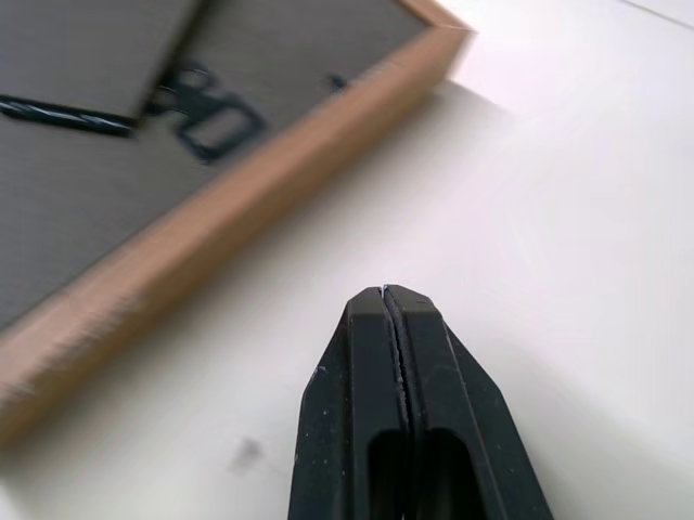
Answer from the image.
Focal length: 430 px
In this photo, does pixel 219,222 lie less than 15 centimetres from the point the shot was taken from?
Yes
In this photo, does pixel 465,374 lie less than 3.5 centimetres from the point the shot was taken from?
No
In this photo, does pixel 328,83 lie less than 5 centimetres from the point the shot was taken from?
No
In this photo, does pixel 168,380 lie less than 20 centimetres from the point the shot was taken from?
Yes
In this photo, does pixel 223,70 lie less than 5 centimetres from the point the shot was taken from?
No
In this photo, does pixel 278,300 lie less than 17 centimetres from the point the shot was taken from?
Yes
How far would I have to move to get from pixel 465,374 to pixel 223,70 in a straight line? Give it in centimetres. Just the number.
10.8
